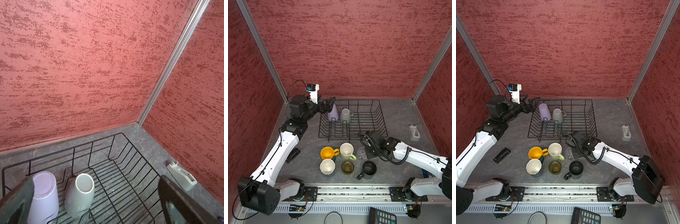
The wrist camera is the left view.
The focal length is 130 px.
Give me the side offset to the tumbler at column 43, row 193, measured from the fingertips. [millimetres] Use a full sentence.
=> With respect to the gripper tips, the lateral displacement of the tumbler at column 43, row 193 is 113 mm left.
Along the approach axis only, how far from the fingertips to the tumbler at column 43, row 193? [millimetres] Use a full sentence.
=> Along the gripper's pointing direction, the tumbler at column 43, row 193 lies ahead of the fingertips by 105 mm.
